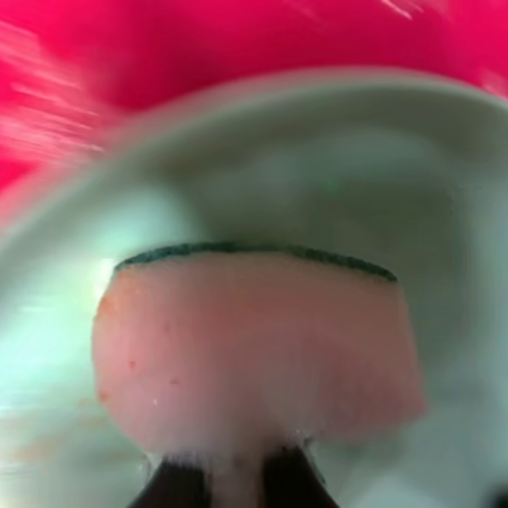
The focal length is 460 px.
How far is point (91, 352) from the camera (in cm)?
9.0
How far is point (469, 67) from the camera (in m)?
0.097
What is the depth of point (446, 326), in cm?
12.0
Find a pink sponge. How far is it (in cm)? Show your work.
Location: (254, 352)
Edge pixels: (246, 248), (265, 452)
Size in pixels = √((265 − 246)² + (452 − 248)²) = 205 px
Physical size ≈ 3.8 cm
Distance from the camera = focal length × physical size ÷ size in pixels = 460 × 3.8 ÷ 205 = 8.5 cm
